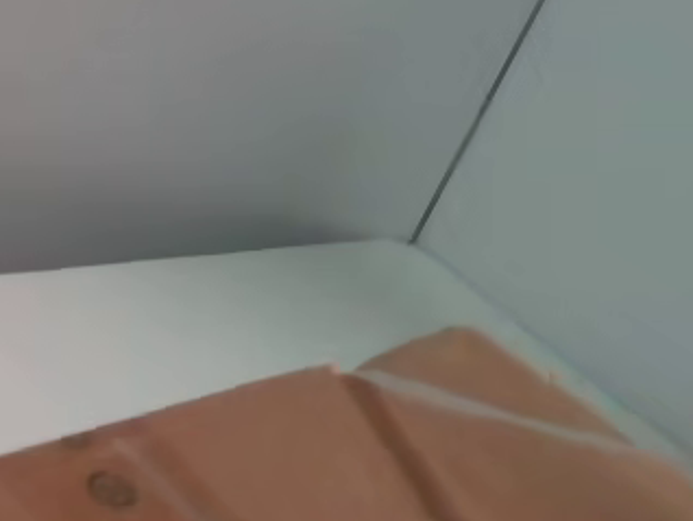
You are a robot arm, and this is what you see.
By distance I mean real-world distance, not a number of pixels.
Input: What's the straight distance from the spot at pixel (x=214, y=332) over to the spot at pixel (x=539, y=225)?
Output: 265mm.
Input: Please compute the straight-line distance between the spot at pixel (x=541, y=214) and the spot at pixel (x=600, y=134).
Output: 68mm.
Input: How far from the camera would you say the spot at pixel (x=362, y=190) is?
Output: 856mm.
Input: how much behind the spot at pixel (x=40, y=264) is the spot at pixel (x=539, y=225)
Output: 140mm.
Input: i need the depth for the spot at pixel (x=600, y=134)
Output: 829mm.
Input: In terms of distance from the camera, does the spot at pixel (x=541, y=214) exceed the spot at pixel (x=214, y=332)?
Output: Yes.
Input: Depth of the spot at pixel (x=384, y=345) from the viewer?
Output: 760mm.
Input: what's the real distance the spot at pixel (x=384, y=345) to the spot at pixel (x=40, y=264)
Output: 192mm.
